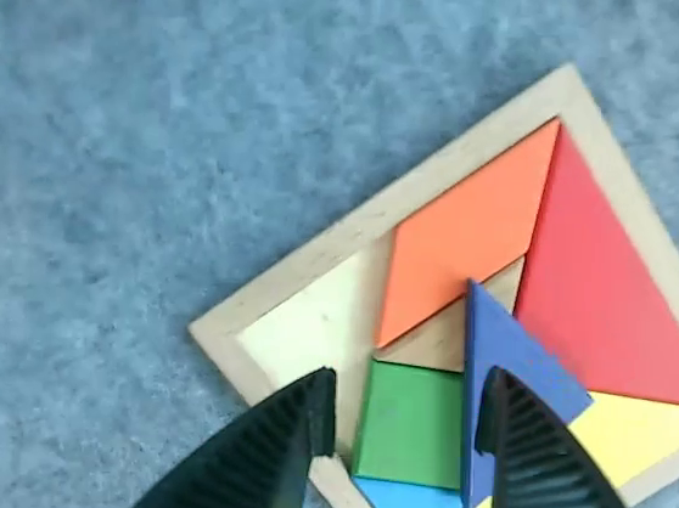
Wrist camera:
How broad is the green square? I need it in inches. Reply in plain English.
The green square is roughly 1.1 in across.

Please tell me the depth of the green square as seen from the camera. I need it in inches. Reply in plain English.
The green square has a depth from the camera of 6.0 in.

